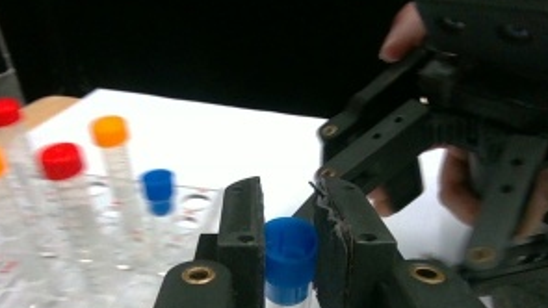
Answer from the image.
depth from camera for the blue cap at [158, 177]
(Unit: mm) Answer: 197
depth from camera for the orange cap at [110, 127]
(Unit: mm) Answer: 233
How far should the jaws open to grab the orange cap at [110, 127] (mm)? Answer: 19
